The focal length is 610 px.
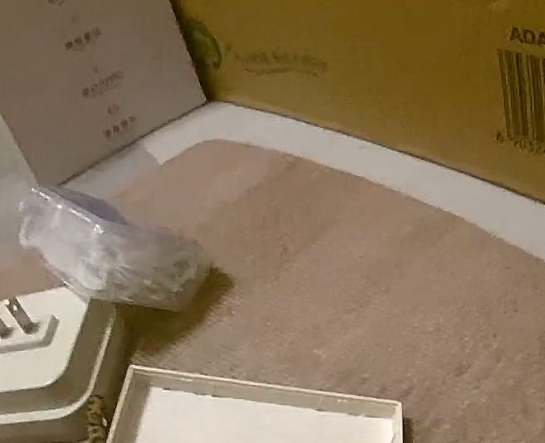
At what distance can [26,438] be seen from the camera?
211 mm

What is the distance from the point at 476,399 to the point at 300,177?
0.536 feet

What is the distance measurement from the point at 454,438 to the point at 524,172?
12.9cm

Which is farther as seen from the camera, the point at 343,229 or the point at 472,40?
the point at 343,229

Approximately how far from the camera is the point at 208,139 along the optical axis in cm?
38.1

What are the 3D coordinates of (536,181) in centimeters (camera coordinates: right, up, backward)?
(11.2, 2.2, -24.9)

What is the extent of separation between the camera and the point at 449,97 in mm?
264

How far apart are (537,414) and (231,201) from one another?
18.9 cm

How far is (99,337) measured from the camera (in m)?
0.228

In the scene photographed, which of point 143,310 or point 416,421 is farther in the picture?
point 143,310

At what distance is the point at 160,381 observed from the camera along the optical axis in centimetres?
16.6

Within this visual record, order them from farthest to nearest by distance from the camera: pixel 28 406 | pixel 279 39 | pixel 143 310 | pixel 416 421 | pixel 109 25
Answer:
pixel 109 25, pixel 279 39, pixel 143 310, pixel 28 406, pixel 416 421

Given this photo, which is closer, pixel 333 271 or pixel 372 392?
pixel 372 392

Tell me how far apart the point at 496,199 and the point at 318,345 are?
0.109 metres

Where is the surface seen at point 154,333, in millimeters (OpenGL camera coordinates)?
(-48, -46, -249)

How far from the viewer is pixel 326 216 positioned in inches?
11.13

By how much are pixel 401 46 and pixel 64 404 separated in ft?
0.676

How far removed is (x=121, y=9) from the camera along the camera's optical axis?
0.376 metres

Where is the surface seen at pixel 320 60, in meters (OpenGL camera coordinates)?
(0.026, 0.086, -0.320)

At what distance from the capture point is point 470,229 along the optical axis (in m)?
0.251

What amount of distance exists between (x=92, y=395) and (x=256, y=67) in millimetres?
230

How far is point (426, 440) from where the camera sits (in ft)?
0.574

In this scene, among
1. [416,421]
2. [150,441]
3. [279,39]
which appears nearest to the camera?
[150,441]
